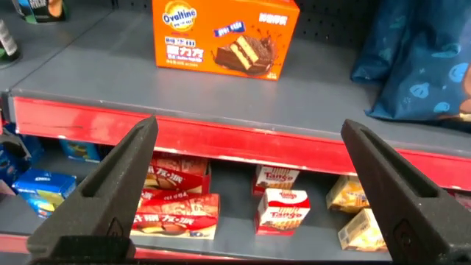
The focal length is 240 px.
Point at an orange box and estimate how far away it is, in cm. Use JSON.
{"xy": [224, 37], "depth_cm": 30.8}
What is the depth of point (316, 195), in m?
0.697
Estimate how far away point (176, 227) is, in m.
0.538
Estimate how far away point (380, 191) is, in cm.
9.1
